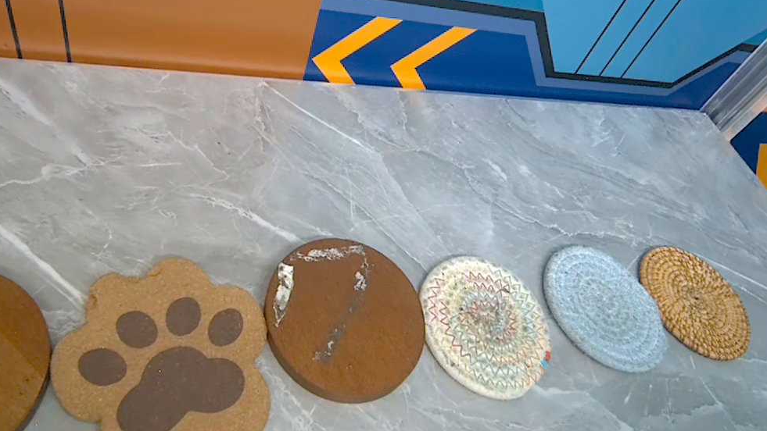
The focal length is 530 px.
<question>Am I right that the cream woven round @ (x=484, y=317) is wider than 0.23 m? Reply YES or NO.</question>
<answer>NO</answer>
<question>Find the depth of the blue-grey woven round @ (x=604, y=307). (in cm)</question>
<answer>I'd estimate 42.7 cm.</answer>
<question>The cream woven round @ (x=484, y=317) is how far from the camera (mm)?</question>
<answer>The cream woven round @ (x=484, y=317) sits about 385 mm away.</answer>
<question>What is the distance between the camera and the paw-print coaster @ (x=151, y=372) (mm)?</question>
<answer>Somewhere near 293 mm.</answer>
